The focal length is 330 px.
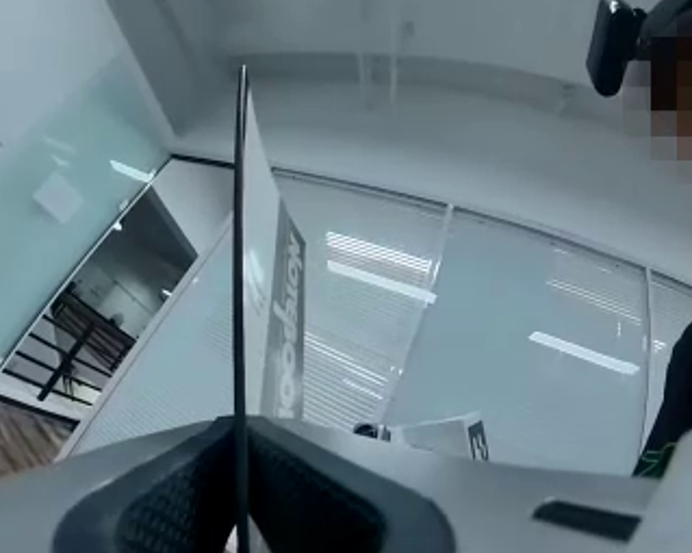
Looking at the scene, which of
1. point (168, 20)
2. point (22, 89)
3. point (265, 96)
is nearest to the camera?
point (22, 89)

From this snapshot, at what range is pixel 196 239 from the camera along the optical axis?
9.611 feet

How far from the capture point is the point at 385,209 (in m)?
1.730

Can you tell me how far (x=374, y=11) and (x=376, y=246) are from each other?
1531 millimetres

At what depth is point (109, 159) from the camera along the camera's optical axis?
1.611 meters

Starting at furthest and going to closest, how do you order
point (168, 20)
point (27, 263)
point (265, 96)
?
point (265, 96) → point (168, 20) → point (27, 263)

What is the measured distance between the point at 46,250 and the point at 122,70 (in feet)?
4.123

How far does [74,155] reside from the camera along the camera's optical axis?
54.13 inches

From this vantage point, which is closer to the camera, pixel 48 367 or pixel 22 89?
pixel 22 89

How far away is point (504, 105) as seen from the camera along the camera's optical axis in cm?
210.4

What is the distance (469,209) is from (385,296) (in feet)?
2.096

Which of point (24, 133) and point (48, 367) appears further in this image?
point (48, 367)

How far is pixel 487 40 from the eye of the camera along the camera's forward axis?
5.763 feet

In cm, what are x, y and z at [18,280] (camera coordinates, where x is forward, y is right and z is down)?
(123.5, -178.9, 6.4)

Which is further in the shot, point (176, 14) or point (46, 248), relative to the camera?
point (176, 14)

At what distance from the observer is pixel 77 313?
2110 mm

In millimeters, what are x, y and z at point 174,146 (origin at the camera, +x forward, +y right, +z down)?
(2056, -1211, -970)

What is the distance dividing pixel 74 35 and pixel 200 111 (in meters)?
1.196

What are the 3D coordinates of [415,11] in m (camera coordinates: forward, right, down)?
(1.732, 0.531, -1.576)

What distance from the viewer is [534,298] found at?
145.8 cm

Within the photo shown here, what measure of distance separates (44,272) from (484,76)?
119.44 inches

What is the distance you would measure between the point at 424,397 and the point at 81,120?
7.369 feet

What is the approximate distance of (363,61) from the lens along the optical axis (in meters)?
2.066
